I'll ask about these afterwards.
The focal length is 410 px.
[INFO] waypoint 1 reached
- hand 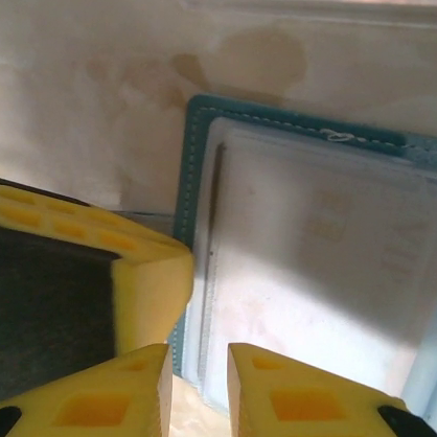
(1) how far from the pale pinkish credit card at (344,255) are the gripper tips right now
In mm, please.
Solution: roughly 42mm
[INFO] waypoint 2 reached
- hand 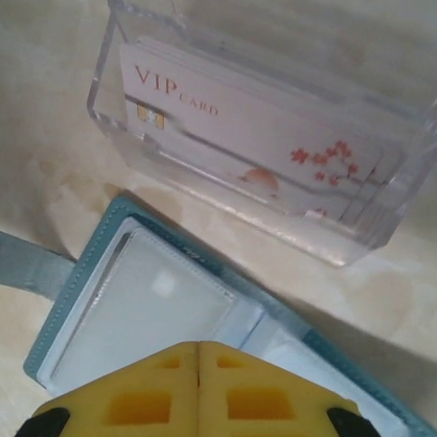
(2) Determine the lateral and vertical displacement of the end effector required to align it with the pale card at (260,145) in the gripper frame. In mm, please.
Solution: right by 20mm / up by 33mm
